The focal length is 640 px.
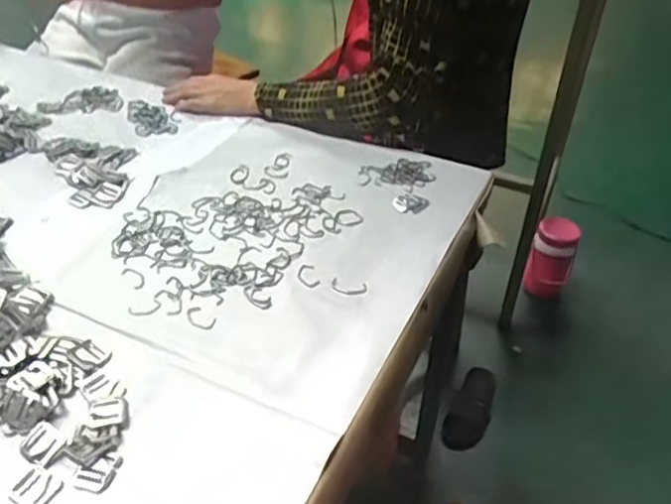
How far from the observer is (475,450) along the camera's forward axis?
1.389 m

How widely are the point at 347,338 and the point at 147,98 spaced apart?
56.0 cm

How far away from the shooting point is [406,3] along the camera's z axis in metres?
0.735

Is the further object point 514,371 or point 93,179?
point 514,371

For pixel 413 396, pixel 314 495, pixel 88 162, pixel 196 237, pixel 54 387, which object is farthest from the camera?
pixel 413 396

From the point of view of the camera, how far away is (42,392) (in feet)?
1.831

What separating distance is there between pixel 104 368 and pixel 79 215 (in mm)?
248

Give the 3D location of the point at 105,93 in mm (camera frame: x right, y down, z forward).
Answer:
(-359, -248, 1007)

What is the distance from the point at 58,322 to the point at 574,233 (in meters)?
1.406

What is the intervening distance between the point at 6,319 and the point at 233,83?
488mm

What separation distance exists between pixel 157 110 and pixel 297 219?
334 millimetres

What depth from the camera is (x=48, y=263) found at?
27.90 inches

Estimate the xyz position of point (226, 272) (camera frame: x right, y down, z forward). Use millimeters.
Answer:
(-117, 22, 693)

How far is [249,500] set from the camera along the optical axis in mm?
504

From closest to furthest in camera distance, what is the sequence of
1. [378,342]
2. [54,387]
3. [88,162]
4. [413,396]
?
[54,387] < [378,342] < [88,162] < [413,396]

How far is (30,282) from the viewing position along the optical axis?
0.689 meters

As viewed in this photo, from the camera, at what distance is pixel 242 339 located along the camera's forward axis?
0.633 meters

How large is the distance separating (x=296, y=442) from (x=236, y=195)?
14.08 inches

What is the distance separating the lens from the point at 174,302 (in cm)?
66.1

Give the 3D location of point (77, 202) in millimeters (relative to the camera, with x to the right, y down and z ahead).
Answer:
(-316, -60, 790)

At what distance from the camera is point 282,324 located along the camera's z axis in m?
0.648

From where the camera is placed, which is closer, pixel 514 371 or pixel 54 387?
pixel 54 387

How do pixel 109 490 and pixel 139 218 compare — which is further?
pixel 139 218
